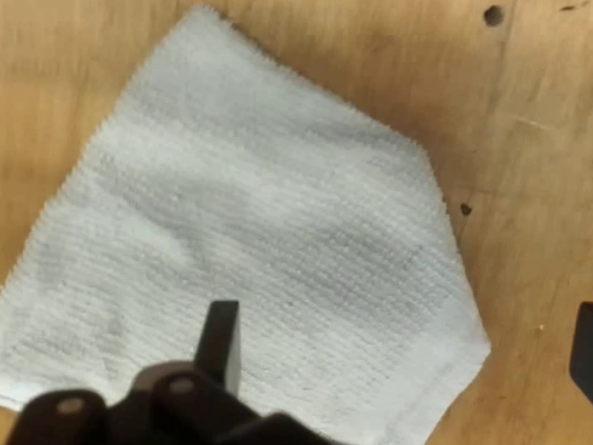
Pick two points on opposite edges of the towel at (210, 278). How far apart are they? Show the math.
True span ≈ 21.8 cm
Opposite edges: (64, 182), (435, 426)
Span in pixels = √((435 − 64)² + (426 − 182)²) = 444 px
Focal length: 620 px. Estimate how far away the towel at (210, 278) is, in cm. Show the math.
Distance from the camera = focal length × true span ÷ span in pixels = 620 × 21.8 ÷ 444 = 30.4 cm
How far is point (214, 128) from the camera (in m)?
0.277
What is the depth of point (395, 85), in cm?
29.0
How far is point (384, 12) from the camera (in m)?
0.282
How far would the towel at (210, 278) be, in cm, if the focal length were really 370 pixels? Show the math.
Distance from the camera = focal length × true span ÷ span in pixels = 370 × 21.8 ÷ 444 = 18.2 cm
